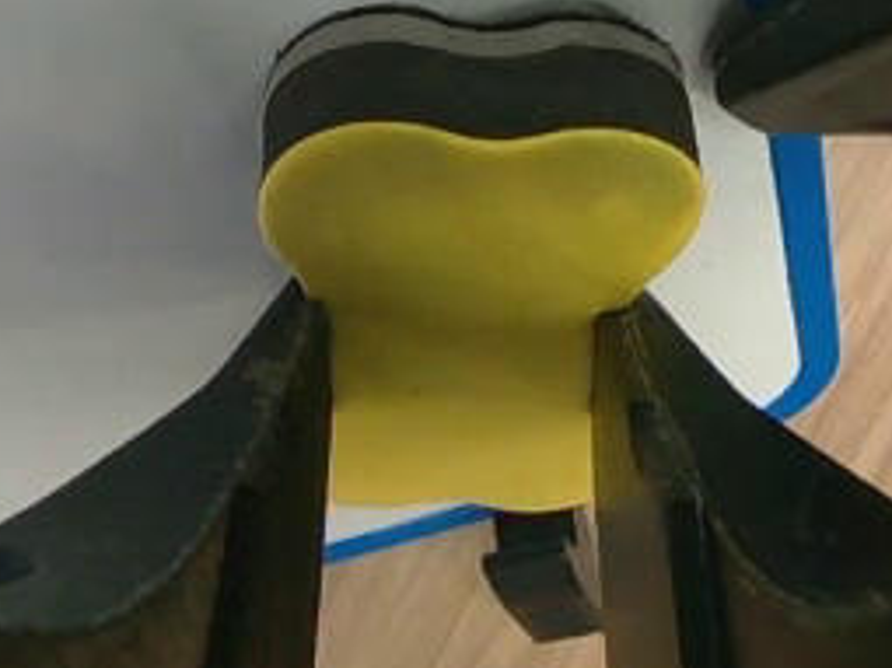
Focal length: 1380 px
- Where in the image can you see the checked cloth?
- no checked cloth in view
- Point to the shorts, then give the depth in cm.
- shorts not found
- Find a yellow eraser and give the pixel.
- [480, 222]
